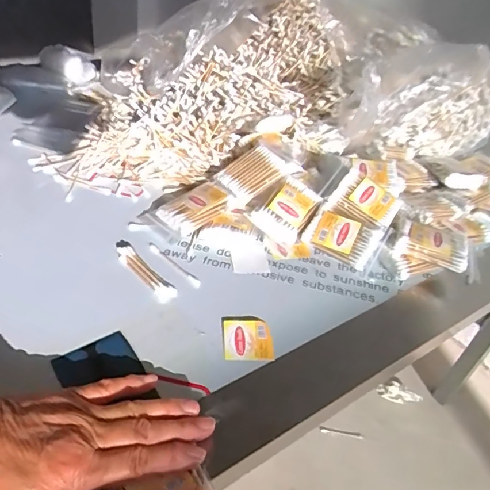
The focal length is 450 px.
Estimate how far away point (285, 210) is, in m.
0.502
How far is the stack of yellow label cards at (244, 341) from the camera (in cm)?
39.6
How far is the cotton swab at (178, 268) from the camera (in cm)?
45.5
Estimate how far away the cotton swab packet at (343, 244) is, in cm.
50.2
